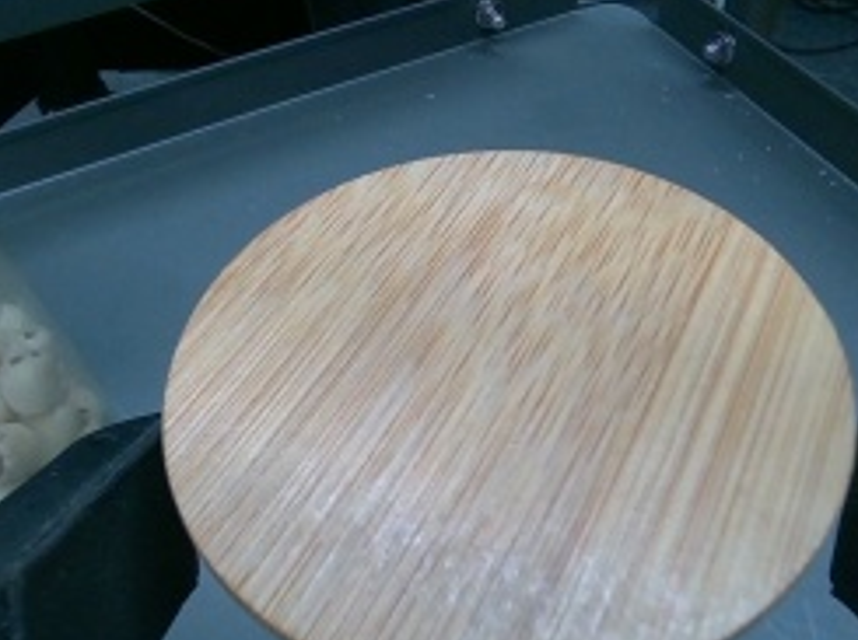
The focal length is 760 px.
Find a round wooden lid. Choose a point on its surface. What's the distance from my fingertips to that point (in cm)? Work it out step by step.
Where the fingertips would meet: pixel (506, 453), depth ≈ 11.2 cm
Round wooden lid: pixel (513, 403), depth ≈ 7.3 cm
Forward = object depth - fingertip depth = 7.3 - 11.2 = -3.9 cm
Right of the fingertips ≈ -0.3 cm
Down from the fingertips ≈ -0.8 cm
Distance = sqrt(forward^2 + right^2 + down^2) = sqrt((-3.9)^2 + (-0.3)^2 + (-0.8)^2) = 4.0 cm
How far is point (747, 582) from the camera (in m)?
0.06
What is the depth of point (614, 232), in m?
0.09
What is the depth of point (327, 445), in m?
0.07
